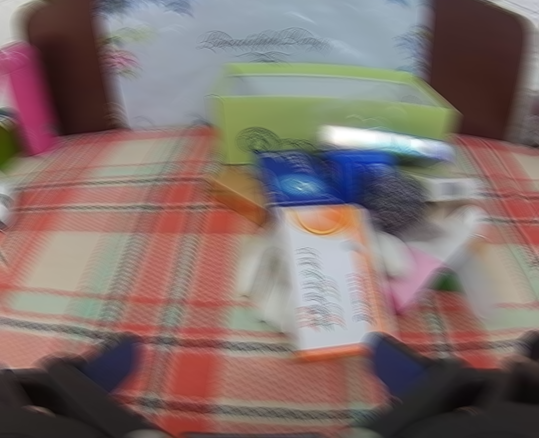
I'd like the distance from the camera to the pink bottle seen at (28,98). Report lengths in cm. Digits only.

44.4

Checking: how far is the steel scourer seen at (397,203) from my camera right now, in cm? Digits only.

27.2

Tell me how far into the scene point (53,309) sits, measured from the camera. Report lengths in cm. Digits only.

25.2

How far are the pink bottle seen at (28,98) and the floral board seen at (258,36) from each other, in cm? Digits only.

36.6

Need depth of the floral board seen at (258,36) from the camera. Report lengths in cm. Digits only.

46.4

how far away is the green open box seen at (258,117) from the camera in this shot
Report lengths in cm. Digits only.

38.1

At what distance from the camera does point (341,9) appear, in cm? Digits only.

43.7

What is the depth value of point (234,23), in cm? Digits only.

45.2

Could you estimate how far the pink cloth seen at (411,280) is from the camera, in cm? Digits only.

25.5

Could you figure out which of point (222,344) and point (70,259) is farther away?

point (70,259)

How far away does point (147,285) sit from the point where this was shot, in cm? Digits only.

27.9

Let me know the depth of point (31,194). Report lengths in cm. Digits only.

38.8

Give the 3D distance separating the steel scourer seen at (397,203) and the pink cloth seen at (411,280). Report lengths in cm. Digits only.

6.1

